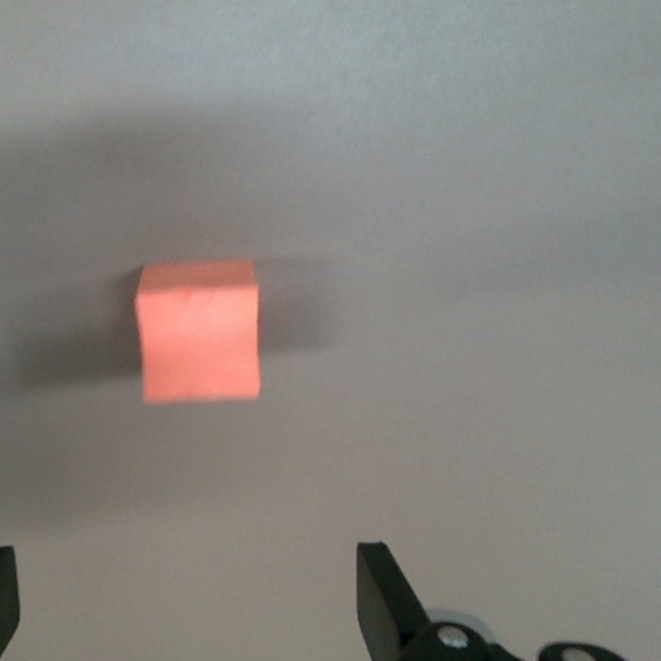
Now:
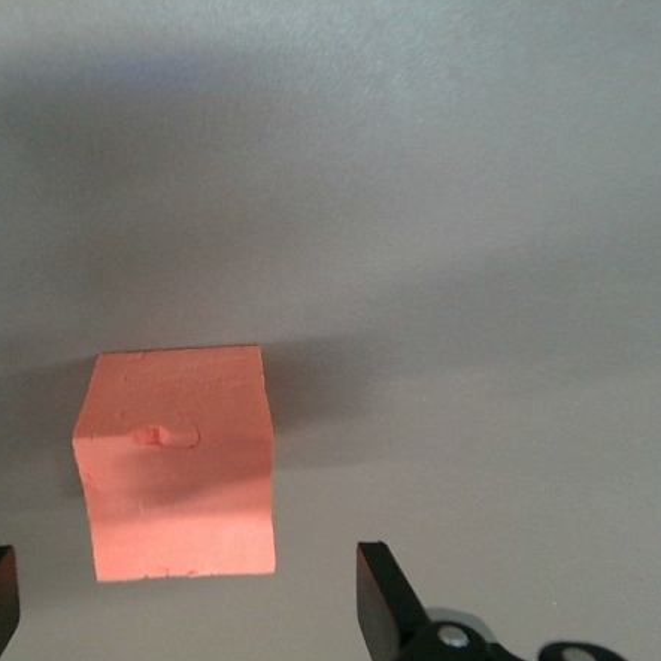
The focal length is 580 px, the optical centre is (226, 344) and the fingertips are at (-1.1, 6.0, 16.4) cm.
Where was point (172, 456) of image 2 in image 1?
[196, 309]
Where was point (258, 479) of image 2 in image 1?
[249, 325]
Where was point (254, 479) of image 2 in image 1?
[247, 324]
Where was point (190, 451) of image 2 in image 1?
[208, 305]
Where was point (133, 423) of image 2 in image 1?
[174, 286]
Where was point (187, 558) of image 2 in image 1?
[203, 381]
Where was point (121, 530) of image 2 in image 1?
[163, 359]
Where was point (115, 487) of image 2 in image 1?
[161, 328]
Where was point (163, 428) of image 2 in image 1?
[192, 290]
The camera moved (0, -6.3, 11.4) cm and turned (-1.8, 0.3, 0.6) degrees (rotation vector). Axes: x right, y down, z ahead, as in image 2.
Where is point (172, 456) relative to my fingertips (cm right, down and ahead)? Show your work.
Same point in image 1: (196, 309)
Lens distortion: small
Corrected for the turn = (196, 309) rotated by (1.8, -0.3, -0.6) degrees = (192, 291)
Disparity in y = 291 - 456 = -165 px
Pixels from centre = 291 - 344 = -53 px
Depth = (focal length * move down - pixels from centre * move ahead) / disparity = (580 * (-6.3) - (-53) * 11.4) / (-165) = (-3654 - (-604.2)) / (-165) = -3049.8 / (-165) = 18.5 cm
Right of the camera = (x - centre x) * depth / focal length = (172 - 226) * 18.5 / 580 = -1.7 cm
Down from the camera = (y - centre y) * depth / focal length = (456 - 344) * 18.5 / 580 = 3.6 cm
Offset = (right, down, depth) - fingertips = (-1.7, 3.6, 18.5) - (-1.1, 6.0, 16.4) = (-0.6, -2.4, 2.1) cm
Between the fingers? no
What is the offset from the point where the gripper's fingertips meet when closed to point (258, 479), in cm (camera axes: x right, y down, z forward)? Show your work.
Same point in image 1: (249, 325)
Lens distortion: small
Corrected for the turn = (249, 325) rotated by (1.8, -0.3, -0.6) degrees = (246, 307)
Disparity in y = 307 - 479 = -172 px
Pixels from centre = 307 - 344 = -37 px
Depth = (focal length * move down - pixels from centre * move ahead) / disparity = (580 * (-6.3) - (-37) * 11.4) / (-172) = (-3654 - (-421.8)) / (-172) = -3232.2 / (-172) = 18.8 cm
Right of the camera = (x - centre x) * depth / focal length = (258 - 226) * 18.8 / 580 = 1.0 cm
Down from the camera = (y - centre y) * depth / focal length = (479 - 344) * 18.8 / 580 = 4.4 cm
Offset = (right, down, depth) - fingertips = (1.0, 4.4, 18.8) - (-1.1, 6.0, 16.4) = (2.1, -1.6, 2.4) cm
Between the fingers? no
